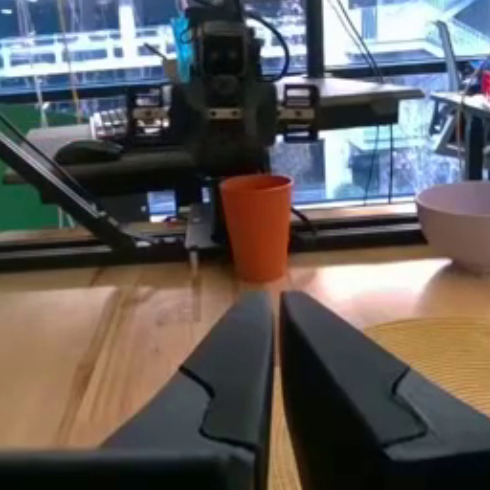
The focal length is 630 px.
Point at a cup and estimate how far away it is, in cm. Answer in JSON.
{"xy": [255, 196], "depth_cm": 66.5}
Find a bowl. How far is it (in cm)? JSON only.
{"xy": [489, 219], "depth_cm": 62.9}
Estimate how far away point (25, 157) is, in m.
0.745
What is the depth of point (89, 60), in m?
3.435
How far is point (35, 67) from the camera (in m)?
3.456
